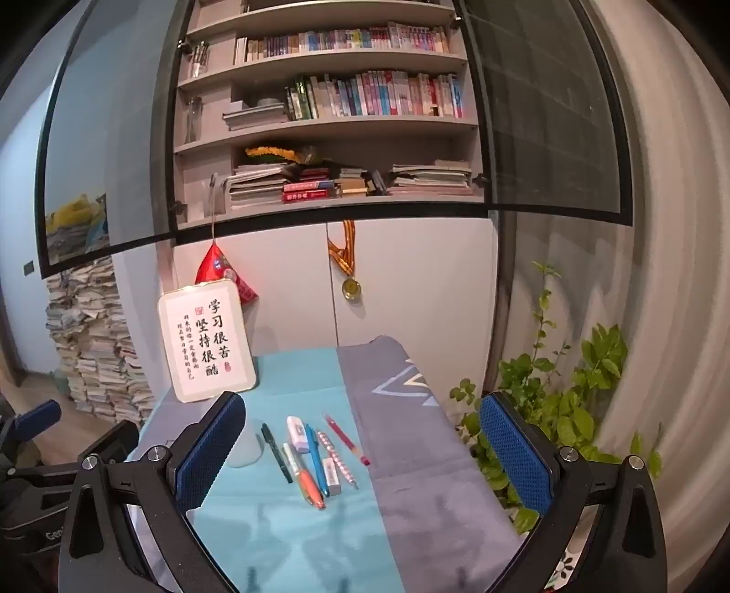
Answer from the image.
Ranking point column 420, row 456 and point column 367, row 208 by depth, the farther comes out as point column 367, row 208.
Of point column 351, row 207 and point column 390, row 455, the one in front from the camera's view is point column 390, row 455.
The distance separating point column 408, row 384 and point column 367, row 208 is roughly 510 mm.
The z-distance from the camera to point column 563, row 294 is 619 mm.
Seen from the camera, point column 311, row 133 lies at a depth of 785 mm.
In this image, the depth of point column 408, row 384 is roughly 543 mm.
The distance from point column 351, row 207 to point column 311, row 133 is 318 mm.
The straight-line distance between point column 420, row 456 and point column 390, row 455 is 45 mm.
